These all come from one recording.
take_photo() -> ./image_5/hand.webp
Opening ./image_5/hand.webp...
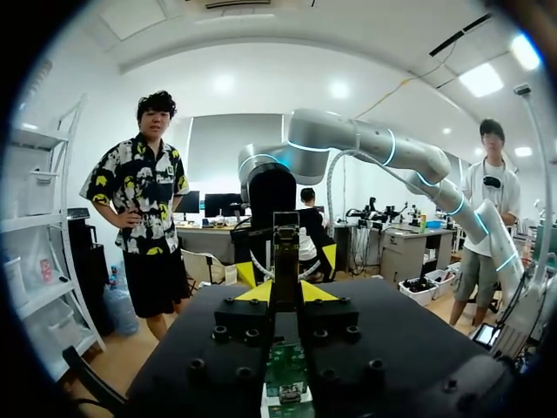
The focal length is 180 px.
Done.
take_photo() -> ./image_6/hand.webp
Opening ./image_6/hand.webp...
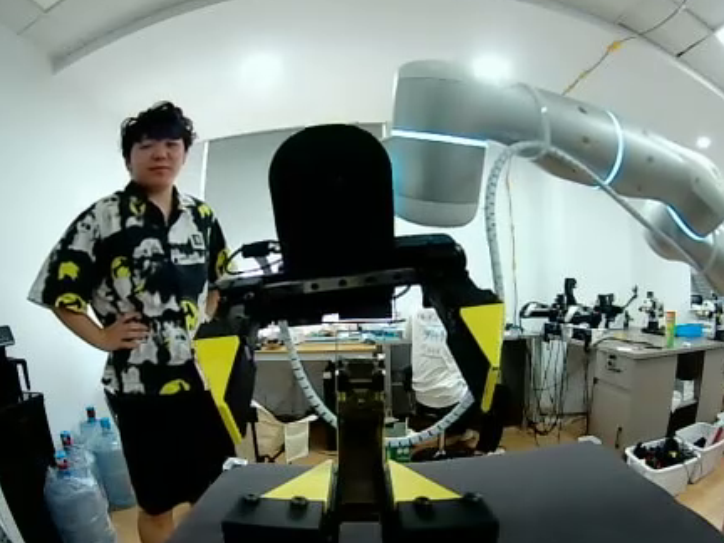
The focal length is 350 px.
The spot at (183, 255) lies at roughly seventy-seven centimetres from the camera.
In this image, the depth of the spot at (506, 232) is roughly two hundred eighty-four centimetres.
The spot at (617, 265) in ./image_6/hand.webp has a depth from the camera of two hundred fifty-six centimetres.
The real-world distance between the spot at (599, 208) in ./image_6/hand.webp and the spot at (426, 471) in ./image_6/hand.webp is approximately three hundred thirteen centimetres.
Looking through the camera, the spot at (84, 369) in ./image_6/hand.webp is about one hundred sixty-one centimetres away.
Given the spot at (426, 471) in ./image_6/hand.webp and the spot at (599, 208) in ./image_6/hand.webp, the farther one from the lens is the spot at (599, 208) in ./image_6/hand.webp.
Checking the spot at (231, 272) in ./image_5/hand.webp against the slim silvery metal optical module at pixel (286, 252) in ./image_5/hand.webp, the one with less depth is the slim silvery metal optical module at pixel (286, 252) in ./image_5/hand.webp.
